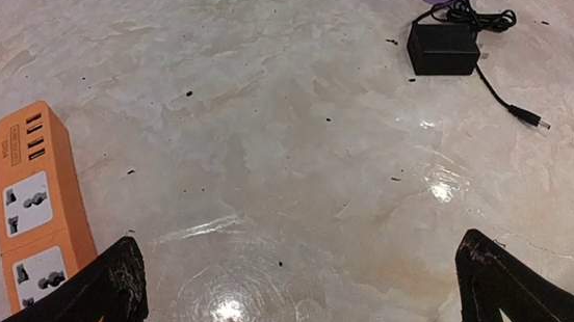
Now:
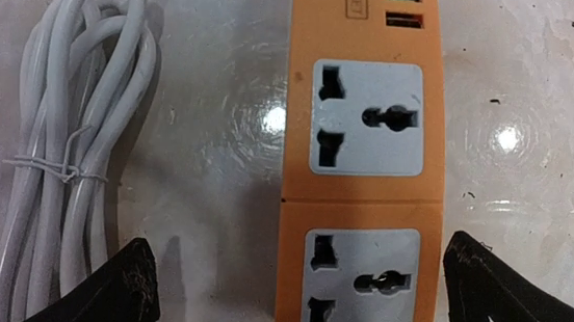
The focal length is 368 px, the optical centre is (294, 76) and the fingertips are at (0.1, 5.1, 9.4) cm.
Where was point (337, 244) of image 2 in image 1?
[25, 267]
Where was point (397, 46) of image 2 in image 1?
[34, 167]
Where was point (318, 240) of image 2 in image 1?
[18, 268]
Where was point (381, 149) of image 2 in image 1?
[33, 215]
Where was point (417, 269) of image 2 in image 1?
[64, 266]
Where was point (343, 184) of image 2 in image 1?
[22, 237]
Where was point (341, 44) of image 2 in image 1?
[12, 178]
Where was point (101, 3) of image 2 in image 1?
out of view
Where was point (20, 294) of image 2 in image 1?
out of view
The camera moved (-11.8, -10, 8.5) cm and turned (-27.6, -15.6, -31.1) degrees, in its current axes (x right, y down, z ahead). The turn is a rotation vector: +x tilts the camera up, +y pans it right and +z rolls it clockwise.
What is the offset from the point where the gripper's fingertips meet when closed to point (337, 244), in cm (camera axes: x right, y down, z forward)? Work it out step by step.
In image 1: (25, 267)
Lens distortion: noticeable, but triangulation still works here
Without the rotation = (25, 267) rotated by (27.6, 15.6, 31.1) degrees = (155, -40)
Shift in y = -40 - 244 = -284 px
Pixels from centre = -40 - 76 = -116 px
Depth = (focal length * move down - pixels from centre * move ahead) / shift = (368 * (-10) - (-116) * 8.5) / (-284) = (-3680 - (-986)) / (-284) = -2694 / (-284) = 9.5 cm
Right of the camera: about 1.2 cm
Down from the camera: about 4.7 cm
From the fingertips = (right, down, depth) - fingertips = (1.2, 4.7, 9.5) - (0.1, 5.1, 9.4) = (1.1, -0.4, 0.1) cm
Would the fingertips close on that exact spot? yes
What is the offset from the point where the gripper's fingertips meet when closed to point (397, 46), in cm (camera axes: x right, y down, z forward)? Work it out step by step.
In image 1: (34, 167)
Lens distortion: too large to triangulate
Depth by eye: about 11.1 cm
Right of the camera = (x - centre x) * depth / focal length = (397 - 294) * 11.1 / 368 = 3.1 cm
Down from the camera = (y - centre y) * depth / focal length = (46 - 76) * 11.1 / 368 = -0.9 cm
From the fingertips = (right, down, depth) - fingertips = (3.1, -0.9, 11.1) - (0.1, 5.1, 9.4) = (3.0, -6.0, 1.7) cm
Would the fingertips close on that exact spot? no
